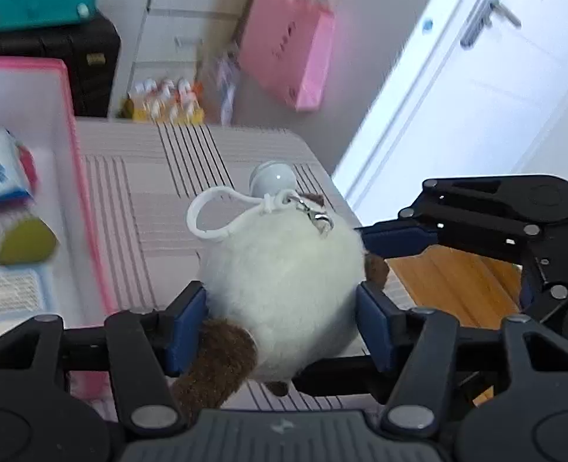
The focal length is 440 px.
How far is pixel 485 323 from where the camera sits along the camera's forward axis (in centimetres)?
153.4

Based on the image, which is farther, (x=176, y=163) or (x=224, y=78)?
(x=224, y=78)

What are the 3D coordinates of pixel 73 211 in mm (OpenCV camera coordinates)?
(-158, -12, 302)

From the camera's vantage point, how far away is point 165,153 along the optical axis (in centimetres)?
50.0

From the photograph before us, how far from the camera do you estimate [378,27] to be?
926 millimetres

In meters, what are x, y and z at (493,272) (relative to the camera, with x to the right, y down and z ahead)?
(0.921, 0.200, 1.771)

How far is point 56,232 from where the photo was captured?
1.164ft

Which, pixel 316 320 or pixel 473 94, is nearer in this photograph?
pixel 316 320

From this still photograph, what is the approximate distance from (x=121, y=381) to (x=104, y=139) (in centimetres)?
45.9

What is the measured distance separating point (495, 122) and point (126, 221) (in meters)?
1.242

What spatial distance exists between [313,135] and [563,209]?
1.011 meters

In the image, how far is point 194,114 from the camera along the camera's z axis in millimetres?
1371

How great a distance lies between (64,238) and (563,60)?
1.525 m

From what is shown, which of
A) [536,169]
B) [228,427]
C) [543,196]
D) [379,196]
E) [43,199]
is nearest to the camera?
[228,427]

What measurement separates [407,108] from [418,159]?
0.236m

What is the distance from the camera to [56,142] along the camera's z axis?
14.76 inches

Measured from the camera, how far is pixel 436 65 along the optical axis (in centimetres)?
96.1

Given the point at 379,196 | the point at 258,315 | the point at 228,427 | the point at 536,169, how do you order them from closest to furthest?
the point at 228,427
the point at 258,315
the point at 379,196
the point at 536,169

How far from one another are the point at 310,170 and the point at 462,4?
61.3cm

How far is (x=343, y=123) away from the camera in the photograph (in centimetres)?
106.7

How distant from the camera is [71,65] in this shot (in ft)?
2.933

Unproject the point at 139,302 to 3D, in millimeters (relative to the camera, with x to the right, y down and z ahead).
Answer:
(-121, 62, 354)

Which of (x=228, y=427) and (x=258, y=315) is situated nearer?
(x=228, y=427)
